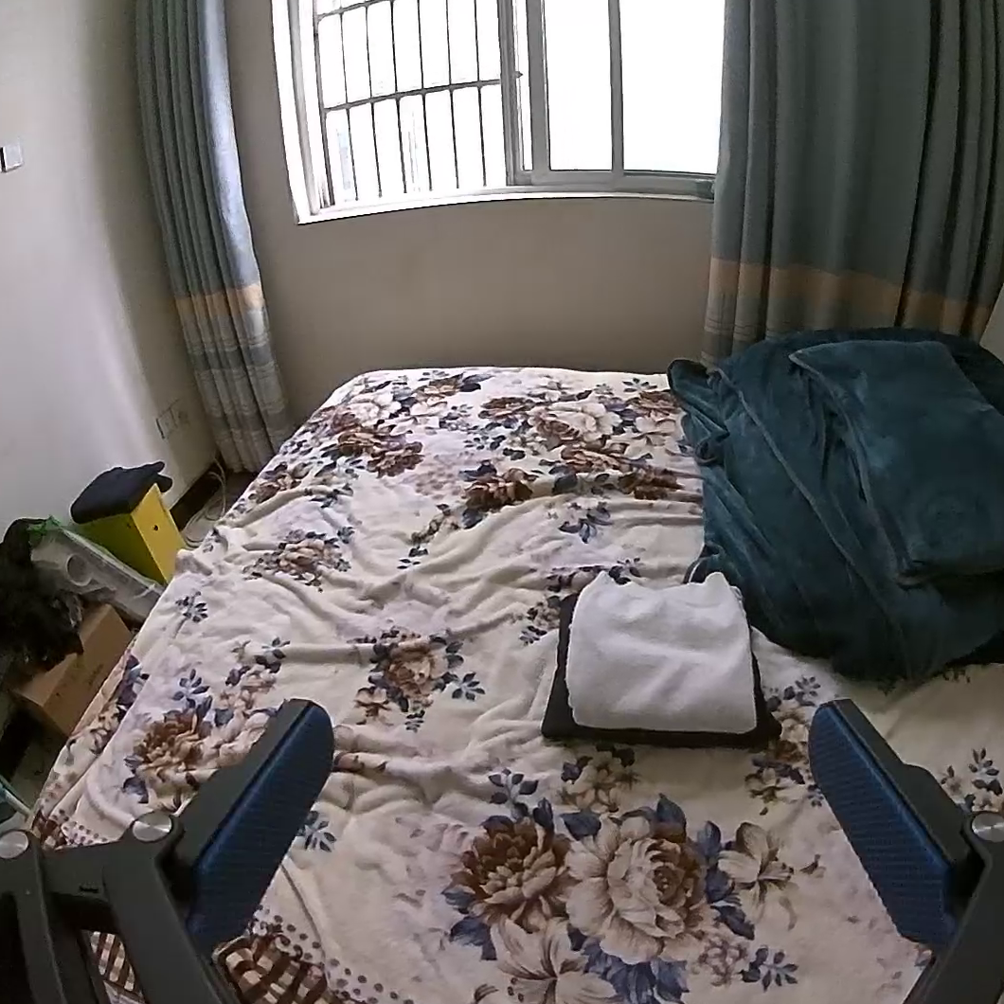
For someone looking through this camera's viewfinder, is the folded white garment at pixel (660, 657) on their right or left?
right
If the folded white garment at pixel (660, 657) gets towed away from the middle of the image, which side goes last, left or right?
left
